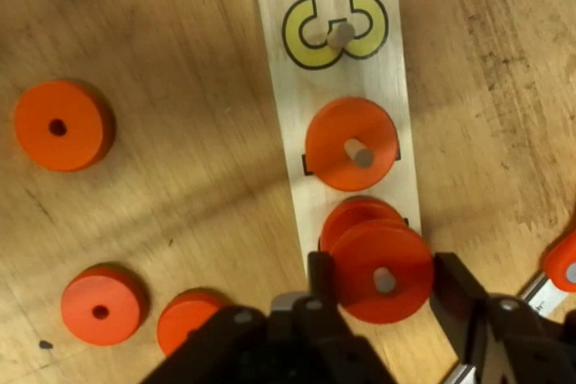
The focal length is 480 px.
### If a robot sorting these two by position mixed up its rule and ordered them right-to-left instead of left-to-right, which comes first, the orange disc at (64, 124) or the red-orange disc at (352, 119)?
The red-orange disc.

### If I drag the orange disc at (64, 124) straight away from the red-orange disc at (352, 119), which way does it move in the image, right or left?
Left.

